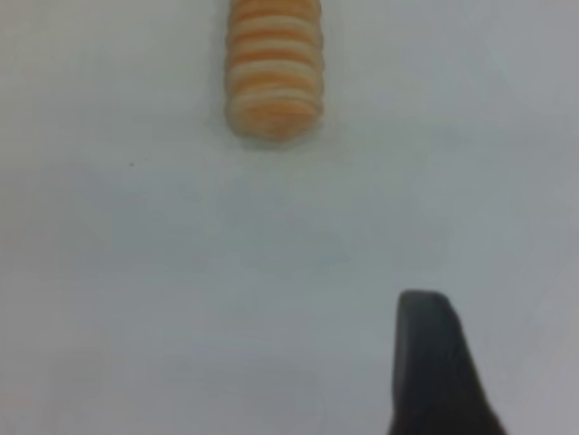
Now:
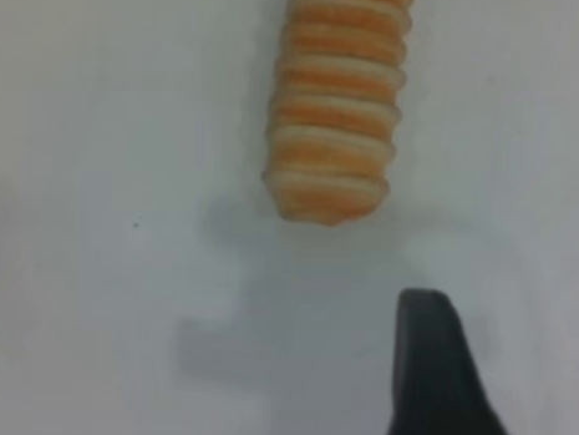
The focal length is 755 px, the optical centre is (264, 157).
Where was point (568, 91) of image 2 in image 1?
[454, 52]
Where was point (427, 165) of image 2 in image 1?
[355, 107]
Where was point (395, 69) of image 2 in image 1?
[312, 24]
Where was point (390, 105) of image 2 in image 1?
[312, 46]
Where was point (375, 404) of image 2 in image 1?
[343, 282]
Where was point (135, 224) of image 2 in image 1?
[129, 165]
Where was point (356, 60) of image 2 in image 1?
[282, 18]
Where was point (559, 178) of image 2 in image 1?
[461, 108]
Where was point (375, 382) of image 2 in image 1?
[340, 264]
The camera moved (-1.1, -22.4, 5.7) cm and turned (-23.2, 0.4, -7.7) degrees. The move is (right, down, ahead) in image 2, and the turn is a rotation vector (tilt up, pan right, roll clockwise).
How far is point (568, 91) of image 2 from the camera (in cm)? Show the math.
In image 1: (454, 52)
Lens distortion: small
With the camera's turn undone = (454, 52) rotated by (23.2, -0.4, 7.7) degrees = (513, -264)
Shift in y = -264 − 91 = -355 px
Pixels from centre = -264 − 157 = -421 px
Depth = (focal length × move down − pixels from centre × move ahead) ÷ shift = (755 × (-22.4) − (-421) × 5.7) ÷ (-355) = (-16912 − (-2399.7)) ÷ (-355) = -14512.3 ÷ (-355) = 40.9 cm
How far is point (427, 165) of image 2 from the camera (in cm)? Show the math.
In image 1: (355, 107)
Lens distortion: small
With the camera's turn undone = (355, 107) rotated by (23.2, -0.4, 7.7) degrees = (389, -211)
Shift in y = -211 − 165 = -376 px
Pixels from centre = -211 − 157 = -368 px
Depth = (focal length × move down − pixels from centre × move ahead) ÷ shift = (755 × (-22.4) − (-368) × 5.7) ÷ (-376) = (-16912 − (-2097.6)) ÷ (-376) = -14814.4 ÷ (-376) = 39.4 cm
